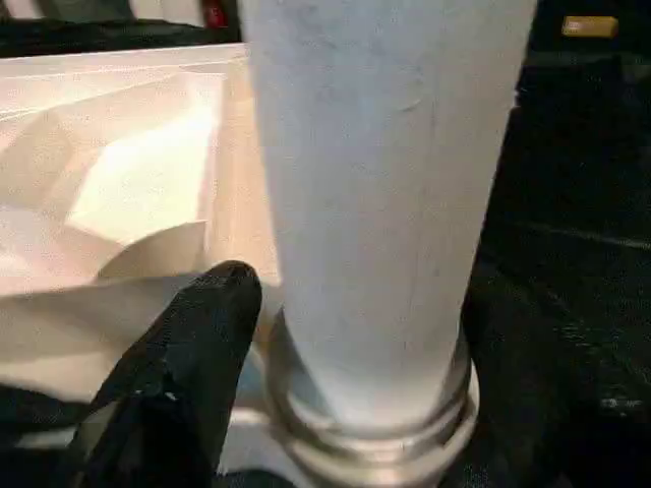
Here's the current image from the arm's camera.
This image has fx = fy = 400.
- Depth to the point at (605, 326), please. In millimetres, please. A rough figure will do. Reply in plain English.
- Maybe 207 millimetres.
